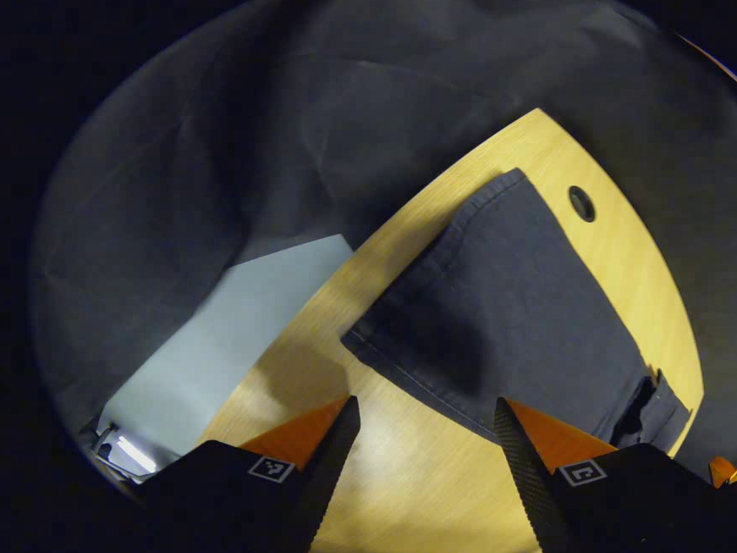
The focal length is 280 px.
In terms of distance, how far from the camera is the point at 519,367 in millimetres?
201

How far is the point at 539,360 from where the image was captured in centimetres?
20.7

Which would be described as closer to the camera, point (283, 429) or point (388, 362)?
point (283, 429)

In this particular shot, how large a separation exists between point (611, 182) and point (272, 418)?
0.612m

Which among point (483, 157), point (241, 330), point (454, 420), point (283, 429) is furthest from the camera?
point (241, 330)

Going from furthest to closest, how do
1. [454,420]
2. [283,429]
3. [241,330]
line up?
[241,330] → [454,420] → [283,429]

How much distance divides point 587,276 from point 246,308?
2.856 feet

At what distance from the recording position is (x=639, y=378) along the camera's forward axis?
227 mm

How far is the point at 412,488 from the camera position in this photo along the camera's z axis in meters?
0.169

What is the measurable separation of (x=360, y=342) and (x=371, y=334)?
1.1 cm

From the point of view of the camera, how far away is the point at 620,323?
241 millimetres

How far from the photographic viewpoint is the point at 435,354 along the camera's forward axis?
19.3cm

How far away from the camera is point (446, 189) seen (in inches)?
9.44

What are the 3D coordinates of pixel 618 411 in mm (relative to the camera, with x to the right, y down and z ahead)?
(332, 216, 205)

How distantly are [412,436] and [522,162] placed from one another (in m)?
0.360

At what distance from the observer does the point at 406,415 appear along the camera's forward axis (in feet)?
0.610

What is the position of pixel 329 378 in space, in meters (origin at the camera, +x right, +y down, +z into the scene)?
(-0.032, 0.083, 0.185)

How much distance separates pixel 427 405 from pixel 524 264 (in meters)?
0.171

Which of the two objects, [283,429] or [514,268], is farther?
[514,268]

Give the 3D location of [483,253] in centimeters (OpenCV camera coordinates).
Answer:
(9.8, -2.3, 21.7)

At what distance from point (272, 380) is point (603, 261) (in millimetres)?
411

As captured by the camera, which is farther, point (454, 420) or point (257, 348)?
point (257, 348)

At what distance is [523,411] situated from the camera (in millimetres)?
102
